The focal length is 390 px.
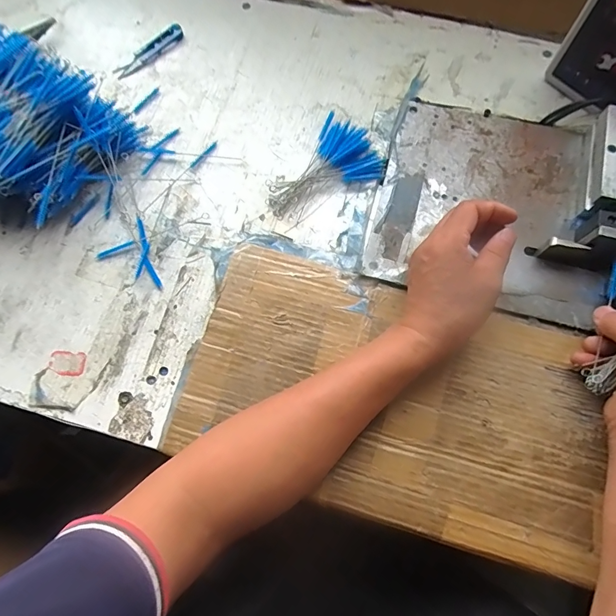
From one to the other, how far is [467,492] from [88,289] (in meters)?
0.421

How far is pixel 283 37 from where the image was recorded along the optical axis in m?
0.513

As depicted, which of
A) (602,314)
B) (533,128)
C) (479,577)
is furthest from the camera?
(533,128)

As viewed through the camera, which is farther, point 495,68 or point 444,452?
point 495,68

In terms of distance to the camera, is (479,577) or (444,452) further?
(479,577)

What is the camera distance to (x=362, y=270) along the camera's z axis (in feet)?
1.309

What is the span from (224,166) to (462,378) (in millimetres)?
345

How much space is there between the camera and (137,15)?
54.4 cm

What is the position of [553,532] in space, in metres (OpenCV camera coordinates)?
(0.209, 0.190, 0.333)

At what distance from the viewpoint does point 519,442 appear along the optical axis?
35.1 centimetres

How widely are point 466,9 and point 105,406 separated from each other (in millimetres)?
634

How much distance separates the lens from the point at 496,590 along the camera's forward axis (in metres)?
0.385

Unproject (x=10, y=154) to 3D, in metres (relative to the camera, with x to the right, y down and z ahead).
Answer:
(-0.290, -0.149, 0.384)

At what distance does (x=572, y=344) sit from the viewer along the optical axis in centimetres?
37.2

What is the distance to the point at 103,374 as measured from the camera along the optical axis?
387mm

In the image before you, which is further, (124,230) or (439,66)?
(439,66)

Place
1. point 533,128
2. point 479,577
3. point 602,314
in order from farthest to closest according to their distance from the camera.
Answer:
point 533,128 > point 479,577 > point 602,314

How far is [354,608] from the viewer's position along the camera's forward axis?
39.8cm

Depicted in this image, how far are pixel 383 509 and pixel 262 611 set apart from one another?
0.171 meters

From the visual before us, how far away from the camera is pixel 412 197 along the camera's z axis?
422mm

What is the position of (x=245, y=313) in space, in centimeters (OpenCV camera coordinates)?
(-6.3, 0.6, 39.6)

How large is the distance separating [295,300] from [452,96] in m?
0.322

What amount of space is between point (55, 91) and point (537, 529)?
0.608 m
